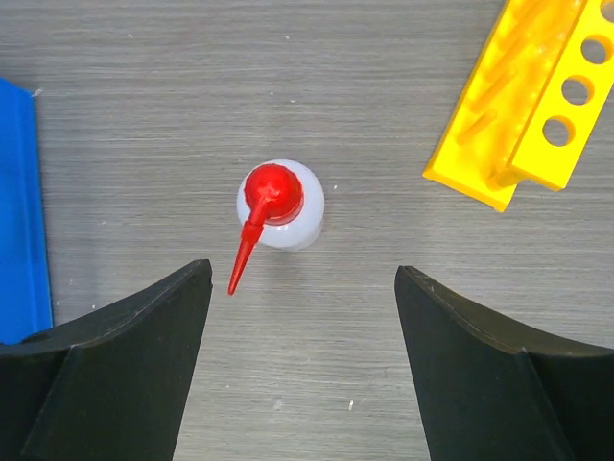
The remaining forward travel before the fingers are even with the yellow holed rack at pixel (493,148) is 18.6 cm.
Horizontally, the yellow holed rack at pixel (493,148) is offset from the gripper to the right.
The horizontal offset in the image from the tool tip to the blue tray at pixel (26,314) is 23.7 cm left.
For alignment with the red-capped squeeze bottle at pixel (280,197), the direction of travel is left.
